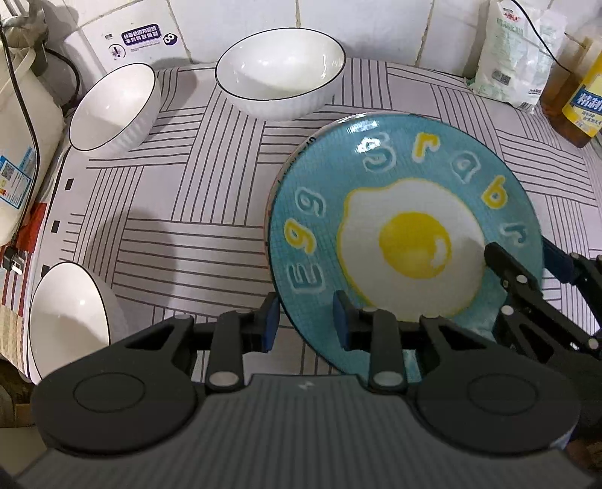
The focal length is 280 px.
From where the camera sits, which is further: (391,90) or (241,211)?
(391,90)

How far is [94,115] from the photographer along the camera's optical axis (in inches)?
9.67

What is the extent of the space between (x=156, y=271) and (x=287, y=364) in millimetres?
135

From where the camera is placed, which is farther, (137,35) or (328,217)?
(137,35)

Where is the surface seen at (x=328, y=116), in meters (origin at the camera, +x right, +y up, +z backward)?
(0.026, 0.119, -0.262)

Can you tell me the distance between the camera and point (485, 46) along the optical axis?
0.707ft

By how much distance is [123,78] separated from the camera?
9.55 inches

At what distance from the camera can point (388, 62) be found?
0.288 meters

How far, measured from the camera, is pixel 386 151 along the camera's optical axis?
0.200 metres

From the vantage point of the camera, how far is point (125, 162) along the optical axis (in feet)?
0.870

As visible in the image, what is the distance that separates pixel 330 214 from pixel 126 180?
22.5 centimetres

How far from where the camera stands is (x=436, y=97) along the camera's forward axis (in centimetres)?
26.7

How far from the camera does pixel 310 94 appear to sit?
0.203 meters

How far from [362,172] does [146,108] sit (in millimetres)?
213

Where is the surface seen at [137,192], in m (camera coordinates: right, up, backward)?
(-0.168, 0.044, -0.249)

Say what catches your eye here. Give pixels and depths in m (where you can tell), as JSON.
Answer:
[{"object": "blue plate", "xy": [406, 181], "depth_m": 0.202}, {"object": "white appliance", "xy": [23, 124]}, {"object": "striped cloth", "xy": [181, 233], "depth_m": 0.230}]

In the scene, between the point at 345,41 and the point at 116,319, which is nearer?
the point at 116,319

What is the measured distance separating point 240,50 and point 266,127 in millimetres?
90
